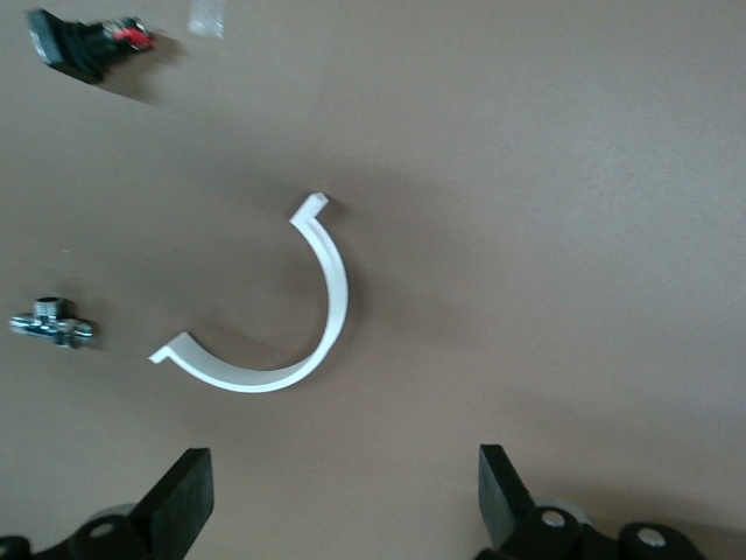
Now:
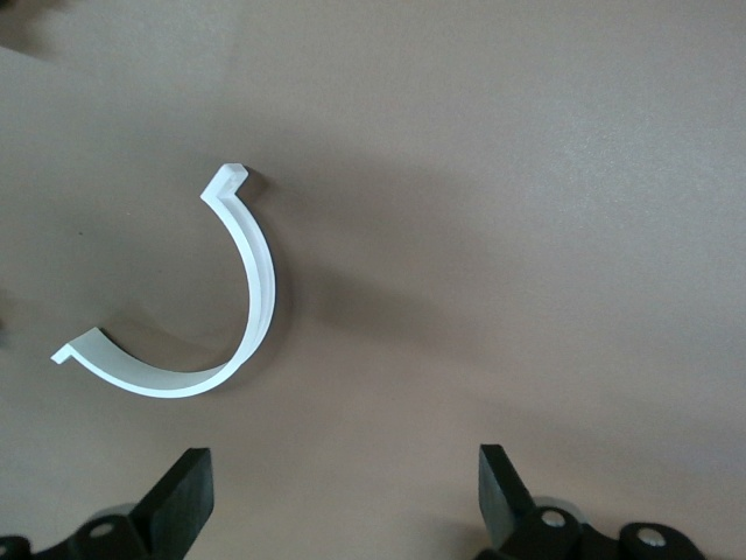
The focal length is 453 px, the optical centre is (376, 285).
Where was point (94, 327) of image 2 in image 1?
[183, 331]
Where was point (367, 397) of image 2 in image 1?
[424, 390]
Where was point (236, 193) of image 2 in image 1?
[315, 217]
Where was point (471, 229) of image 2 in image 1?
[517, 247]
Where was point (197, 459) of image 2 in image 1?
on the gripper
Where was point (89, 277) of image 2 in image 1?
[181, 288]
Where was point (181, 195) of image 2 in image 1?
[266, 218]
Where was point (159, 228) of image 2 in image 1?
[245, 246]
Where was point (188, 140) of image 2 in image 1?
[275, 172]
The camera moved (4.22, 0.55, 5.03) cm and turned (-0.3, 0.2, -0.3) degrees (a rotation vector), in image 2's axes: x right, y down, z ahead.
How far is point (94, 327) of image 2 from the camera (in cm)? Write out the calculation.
Match in image 1: (183, 331)
Lens distortion: small
With the camera's turn undone = (183, 331) rotated by (0.3, -0.2, 0.3) degrees = (181, 328)
Shift in x = 181 - 94 = 87 px
Pixels from centre = 181 - 376 = -195 px
Depth = (focal length * move right - pixels from centre * move ahead) / shift = (453 * 4.22 - (-195) * 5.03) / 87 = (1911.66 - (-980.85)) / 87 = 2892.51 / 87 = 33.2 cm
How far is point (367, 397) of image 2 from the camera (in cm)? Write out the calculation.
Match in image 1: (424, 390)
Lens distortion: small
With the camera's turn undone = (424, 390) rotated by (0.3, -0.2, 0.3) degrees = (422, 388)
Shift in x = 422 - 367 = 55 px
Pixels from centre = 422 - 376 = 46 px
Depth = (focal length * move right - pixels from centre * move ahead) / shift = (453 * 4.22 - 46 * 5.03) / 55 = (1911.66 - 231.38) / 55 = 1680.28 / 55 = 30.6 cm
